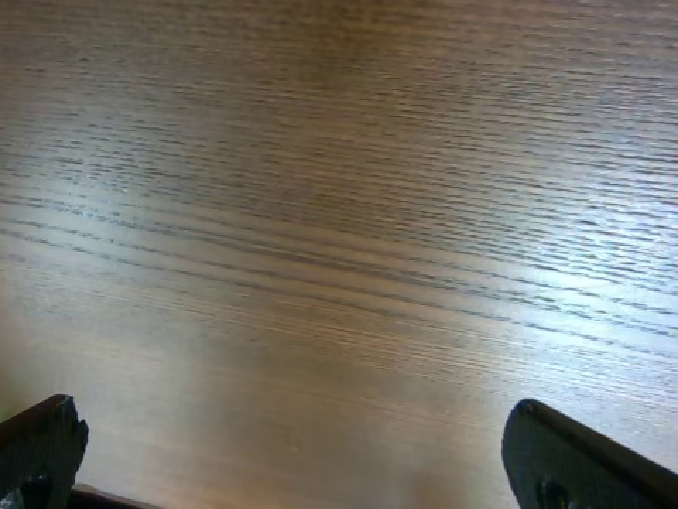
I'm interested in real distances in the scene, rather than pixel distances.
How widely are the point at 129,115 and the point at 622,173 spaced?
0.494 feet

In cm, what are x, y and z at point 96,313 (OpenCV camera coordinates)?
(-12.2, 3.0, 21.9)

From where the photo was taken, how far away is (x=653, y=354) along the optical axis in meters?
0.18

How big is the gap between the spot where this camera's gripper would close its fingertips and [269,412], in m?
0.17

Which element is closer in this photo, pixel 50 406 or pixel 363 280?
pixel 50 406

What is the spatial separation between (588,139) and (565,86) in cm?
1.7

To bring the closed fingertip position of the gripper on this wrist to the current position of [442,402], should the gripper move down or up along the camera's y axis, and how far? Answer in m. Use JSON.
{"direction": "down", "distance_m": 0.034}

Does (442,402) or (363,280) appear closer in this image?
(363,280)

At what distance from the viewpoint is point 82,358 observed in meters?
0.25

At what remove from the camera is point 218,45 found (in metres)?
0.13

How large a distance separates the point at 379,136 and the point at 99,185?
107 mm

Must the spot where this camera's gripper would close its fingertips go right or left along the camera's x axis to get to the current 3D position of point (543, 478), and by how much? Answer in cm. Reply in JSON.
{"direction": "right", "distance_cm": 4.7}

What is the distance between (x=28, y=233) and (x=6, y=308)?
0.233 ft

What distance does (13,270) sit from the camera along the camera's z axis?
0.685 ft

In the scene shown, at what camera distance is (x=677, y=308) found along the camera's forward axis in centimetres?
16.3

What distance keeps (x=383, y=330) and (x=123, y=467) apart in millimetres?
278

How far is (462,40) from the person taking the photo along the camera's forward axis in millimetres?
119

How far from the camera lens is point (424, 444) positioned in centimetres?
24.4

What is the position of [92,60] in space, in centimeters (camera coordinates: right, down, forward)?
(-7.7, -6.1, 13.5)

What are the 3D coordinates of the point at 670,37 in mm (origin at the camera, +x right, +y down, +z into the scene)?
(76, -50, 114)

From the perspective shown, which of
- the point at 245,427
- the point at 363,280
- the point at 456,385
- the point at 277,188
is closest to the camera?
the point at 277,188

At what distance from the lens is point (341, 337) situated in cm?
20.0

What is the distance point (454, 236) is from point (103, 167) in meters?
0.13

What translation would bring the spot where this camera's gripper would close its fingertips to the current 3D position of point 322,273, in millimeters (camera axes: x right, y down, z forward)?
(3, -27, 83)

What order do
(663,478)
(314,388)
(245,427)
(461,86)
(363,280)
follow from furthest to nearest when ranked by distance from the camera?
(245,427) > (314,388) > (363,280) > (461,86) > (663,478)

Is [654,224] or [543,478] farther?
[654,224]

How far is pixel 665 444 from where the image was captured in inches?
8.24
